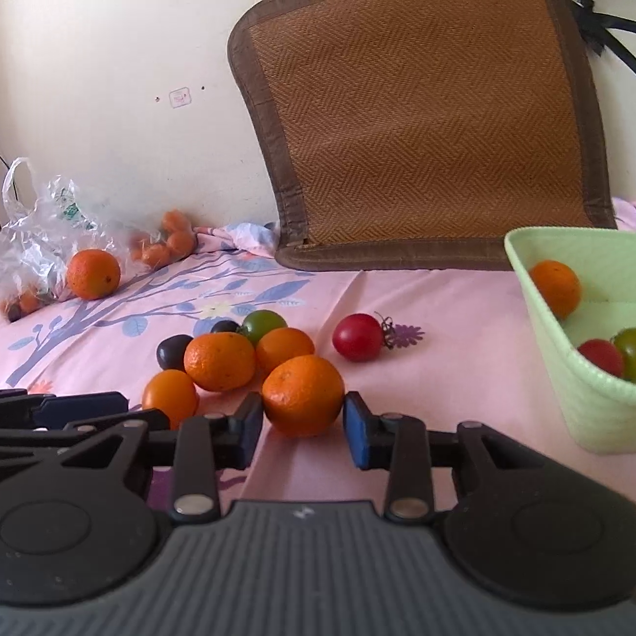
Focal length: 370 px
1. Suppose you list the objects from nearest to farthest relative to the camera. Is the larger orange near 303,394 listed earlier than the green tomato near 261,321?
Yes.
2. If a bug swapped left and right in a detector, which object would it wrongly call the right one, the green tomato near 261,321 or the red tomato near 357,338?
The green tomato.
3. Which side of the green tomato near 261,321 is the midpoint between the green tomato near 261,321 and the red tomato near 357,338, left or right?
Right.
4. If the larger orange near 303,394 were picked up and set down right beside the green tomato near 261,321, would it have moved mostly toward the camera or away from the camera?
Away from the camera.
